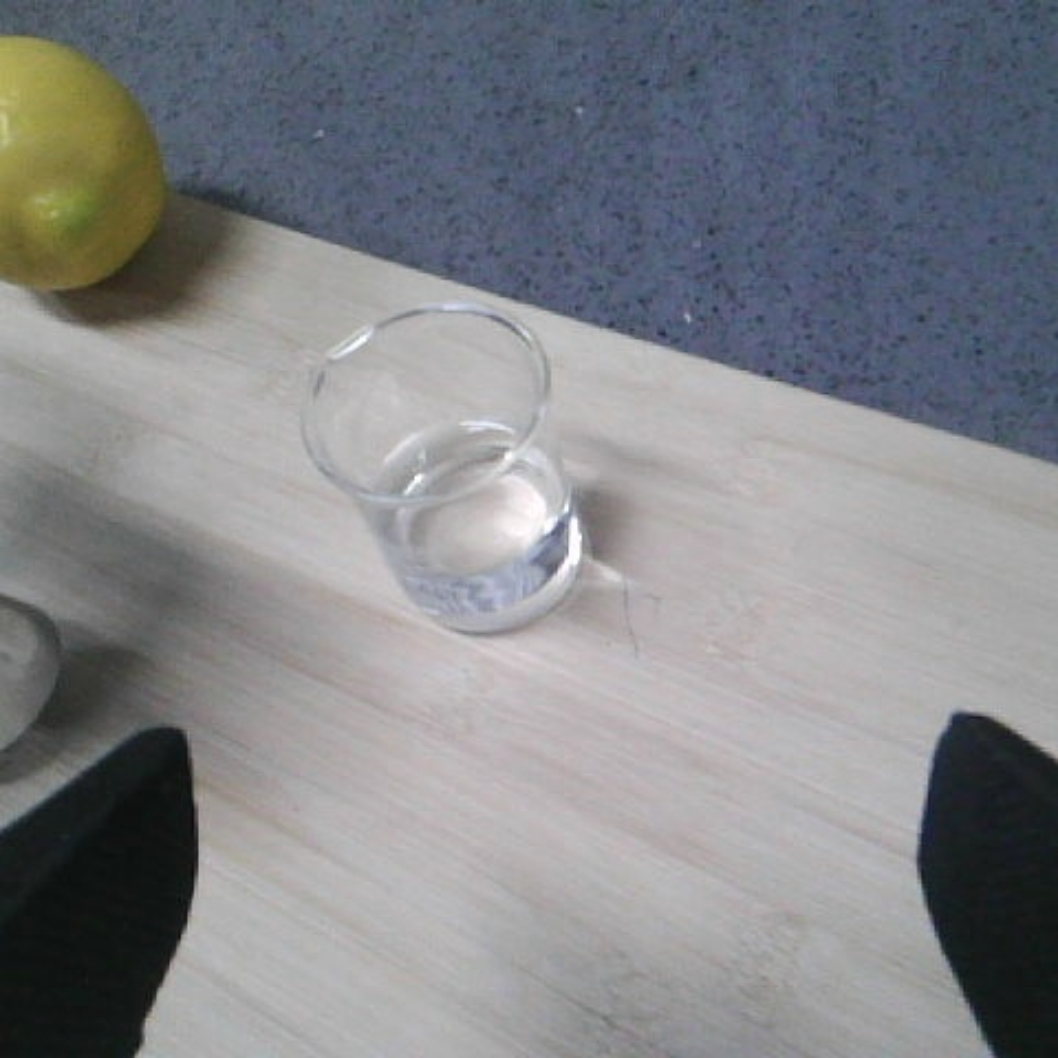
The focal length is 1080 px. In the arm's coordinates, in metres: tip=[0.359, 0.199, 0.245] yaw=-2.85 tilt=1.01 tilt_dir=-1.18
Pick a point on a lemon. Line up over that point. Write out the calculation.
Lemon: pixel (31, 159)
Where the gripper would land: (670, 1005)
Error right in the image ≈ -0.139 m
Error up in the image ≈ 0.191 m
Image right, in the arm's axes = (cos(yaw), sin(yaw)) = (cos(-2.85), sin(-2.85)) = (-0.958, -0.287)
Image up, in the arm's axes = (-sin(yaw), cos(yaw)) = (0.287, -0.958)
Move = error right * image right + error up * image up = -0.139 * (-0.958, -0.287) + 0.191 * (0.287, -0.958) = (0.188, -0.143) m
Goal = tip + move = (0.359, 0.199) + (0.188, -0.143) = (0.547, 0.056) m
Length of the move = sqrt(0.188^2 + (-0.143)^2) = 0.236 m
Lined up before the move (within 0.02 m)? 0.236 >= 0.02, so no
